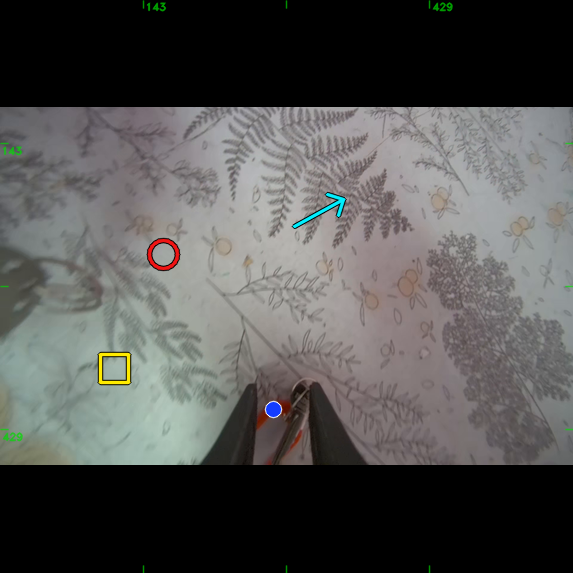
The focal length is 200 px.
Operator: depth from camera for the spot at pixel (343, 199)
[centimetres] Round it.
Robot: Close to 12 centimeters.
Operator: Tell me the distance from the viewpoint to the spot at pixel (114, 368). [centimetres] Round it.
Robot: It's about 9 centimeters away.
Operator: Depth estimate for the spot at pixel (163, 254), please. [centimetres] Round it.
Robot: About 10 centimeters.
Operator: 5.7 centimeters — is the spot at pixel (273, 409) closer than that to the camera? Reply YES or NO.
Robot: NO
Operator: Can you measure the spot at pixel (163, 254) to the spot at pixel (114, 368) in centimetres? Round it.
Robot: Roughly 6 centimeters.
